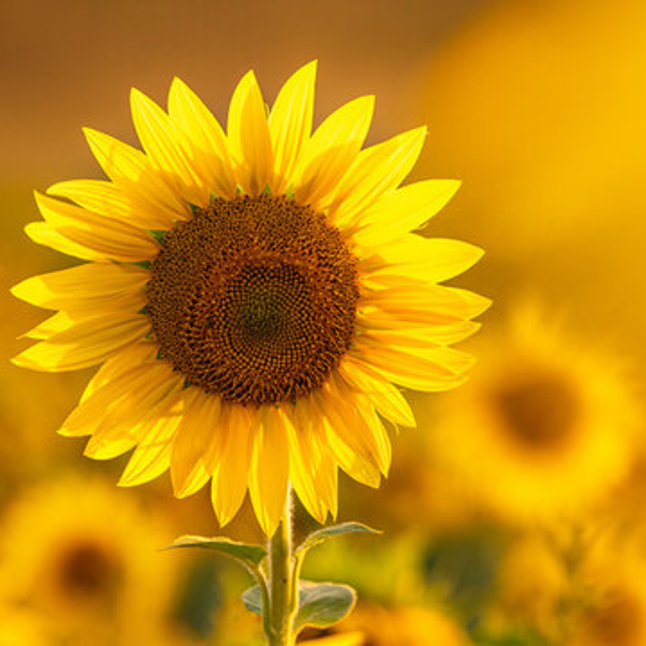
Width across the sunflower at (250, 296), please. (in metres) Answer: 0.177
Estimate how far the sunflower at (250, 296) lies from the green leaf at (223, 548) in the physical scene. (in metres) Answer: 0.094
how wide would u say the flower disc at (253, 298) is
(in metres) Answer: 0.079
The sunflower at (250, 296) is how far from the camera? (in metres) Answer: 0.600
